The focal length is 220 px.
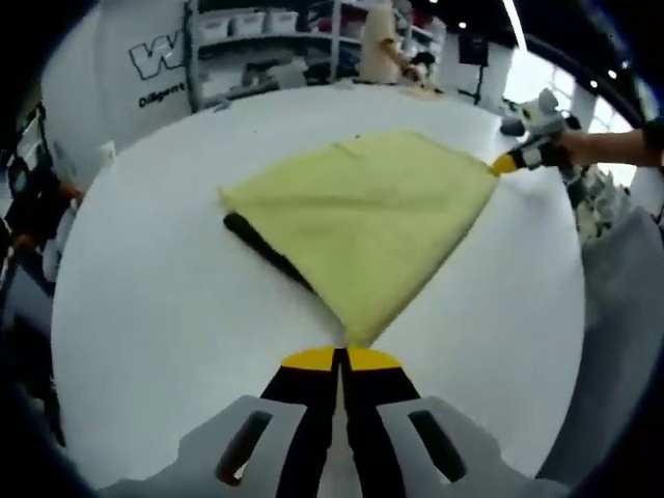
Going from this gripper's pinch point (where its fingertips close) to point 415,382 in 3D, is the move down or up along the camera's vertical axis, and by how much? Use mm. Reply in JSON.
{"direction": "down", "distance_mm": 30}

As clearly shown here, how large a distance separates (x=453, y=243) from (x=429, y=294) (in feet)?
0.21

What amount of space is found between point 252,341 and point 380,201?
0.17m

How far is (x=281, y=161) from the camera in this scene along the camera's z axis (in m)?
0.27

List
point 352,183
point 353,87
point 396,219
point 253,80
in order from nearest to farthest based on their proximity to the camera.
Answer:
point 396,219
point 352,183
point 353,87
point 253,80

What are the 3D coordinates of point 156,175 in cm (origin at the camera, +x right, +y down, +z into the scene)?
(-31.7, -12.9, 27.5)

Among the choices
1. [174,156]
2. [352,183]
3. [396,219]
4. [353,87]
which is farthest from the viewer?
[353,87]

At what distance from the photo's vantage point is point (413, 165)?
280 millimetres

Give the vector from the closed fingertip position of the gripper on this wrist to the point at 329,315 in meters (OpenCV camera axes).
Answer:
(-0.002, -0.007, 0.015)

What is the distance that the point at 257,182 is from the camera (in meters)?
0.23

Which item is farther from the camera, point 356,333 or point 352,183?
point 352,183

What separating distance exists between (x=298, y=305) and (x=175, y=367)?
0.332 ft

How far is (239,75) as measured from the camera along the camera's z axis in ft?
5.15

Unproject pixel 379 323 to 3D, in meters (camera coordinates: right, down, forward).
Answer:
(0.027, 0.047, 0.134)

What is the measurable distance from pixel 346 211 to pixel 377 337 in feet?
0.36

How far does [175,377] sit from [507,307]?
259mm

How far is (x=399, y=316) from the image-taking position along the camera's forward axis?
0.461ft

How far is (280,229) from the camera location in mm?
176

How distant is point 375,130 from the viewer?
0.39 meters

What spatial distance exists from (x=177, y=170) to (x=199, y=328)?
11.58 inches

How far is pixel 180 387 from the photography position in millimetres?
95

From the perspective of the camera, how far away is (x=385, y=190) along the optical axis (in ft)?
0.75

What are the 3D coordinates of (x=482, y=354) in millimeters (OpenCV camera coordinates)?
(104, 75, 119)

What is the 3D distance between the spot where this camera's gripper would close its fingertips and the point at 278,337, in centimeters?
3.5

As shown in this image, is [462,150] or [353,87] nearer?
[462,150]

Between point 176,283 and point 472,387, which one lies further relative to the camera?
point 176,283

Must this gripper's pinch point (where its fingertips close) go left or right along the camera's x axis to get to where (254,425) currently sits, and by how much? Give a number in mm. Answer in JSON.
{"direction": "left", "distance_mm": 24}
